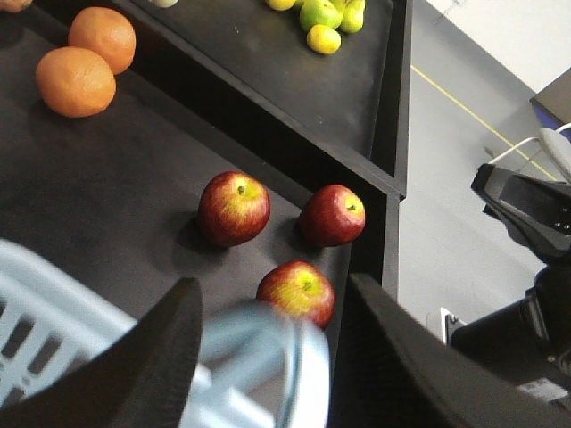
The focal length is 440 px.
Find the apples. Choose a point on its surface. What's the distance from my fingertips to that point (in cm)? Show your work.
Where the fingertips would meet: at (276, 306), depth ≈ 12.0 cm
Apples: at (234, 208), depth ≈ 44.6 cm
Forward = object depth - fingertip depth = 44.6 - 12.0 = 32.6 cm
Right of the fingertips ≈ -4.3 cm
Down from the fingertips ≈ -1.8 cm
Total distance = √(forward² + right² + down²) = √(32.6² + (-4.3)² + (-1.8)²) = 32.9 cm
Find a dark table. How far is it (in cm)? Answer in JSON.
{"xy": [134, 160], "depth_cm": 51.3}
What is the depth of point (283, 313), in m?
0.413
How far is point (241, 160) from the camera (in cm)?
60.2
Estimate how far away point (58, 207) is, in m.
0.431
